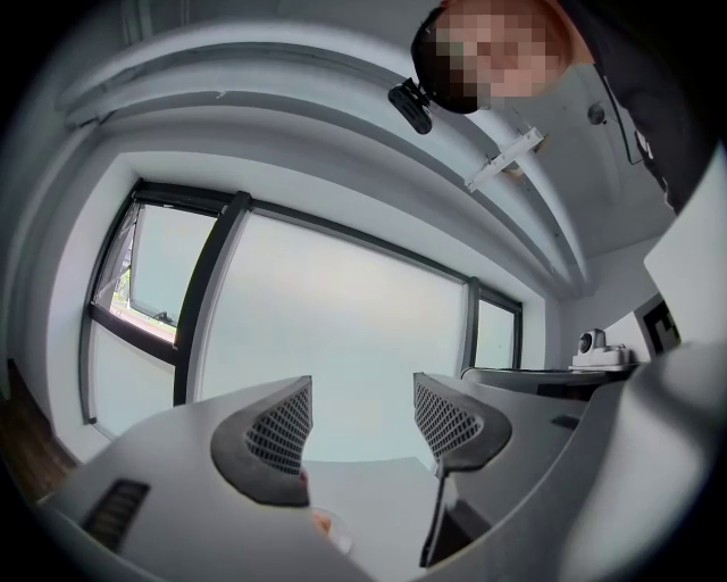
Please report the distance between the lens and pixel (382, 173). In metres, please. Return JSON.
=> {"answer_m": 0.722}
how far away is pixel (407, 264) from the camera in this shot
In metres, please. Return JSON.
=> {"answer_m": 1.100}
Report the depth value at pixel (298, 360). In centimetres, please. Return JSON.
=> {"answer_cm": 78.0}
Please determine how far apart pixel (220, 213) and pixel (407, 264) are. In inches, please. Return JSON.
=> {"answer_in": 44.2}
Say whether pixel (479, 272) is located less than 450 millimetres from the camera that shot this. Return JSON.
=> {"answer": false}
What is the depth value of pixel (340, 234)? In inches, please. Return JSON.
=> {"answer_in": 36.5}
